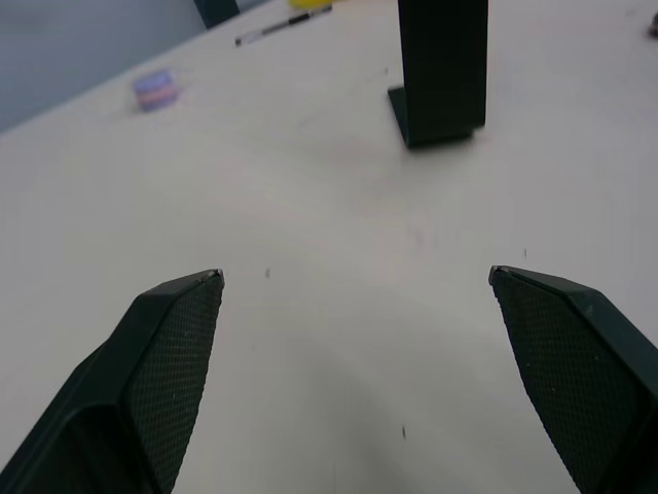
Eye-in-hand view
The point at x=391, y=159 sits 30.3 cm from the camera.
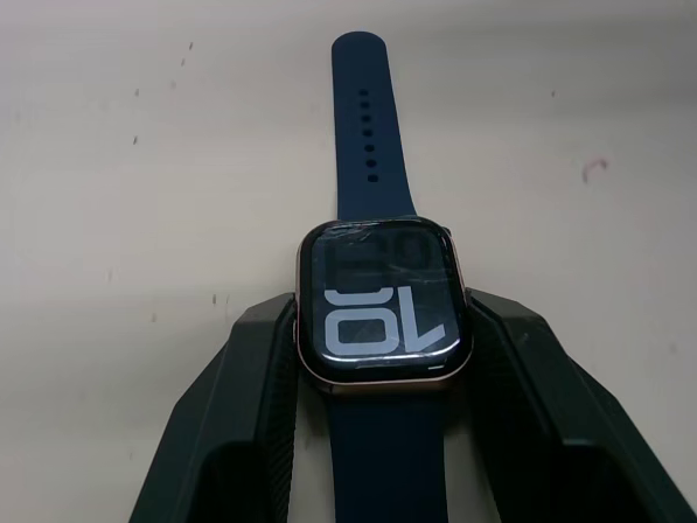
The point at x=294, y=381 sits 8.8 cm from the camera.
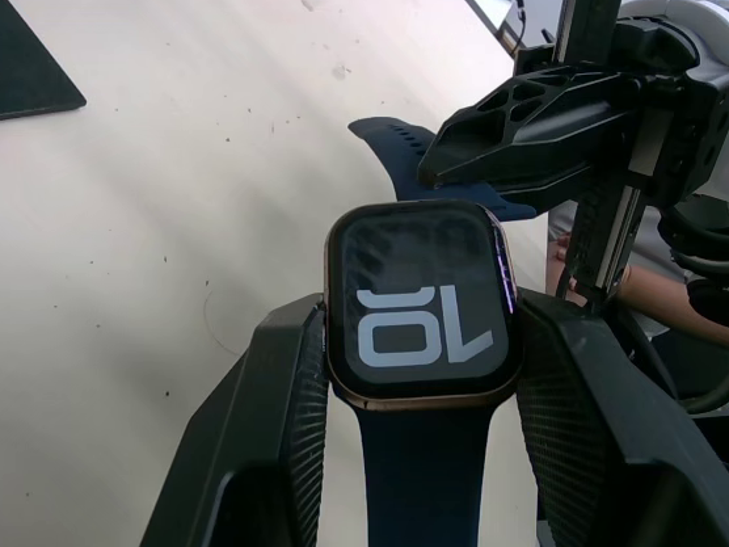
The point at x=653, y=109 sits 13.6 cm from the camera.
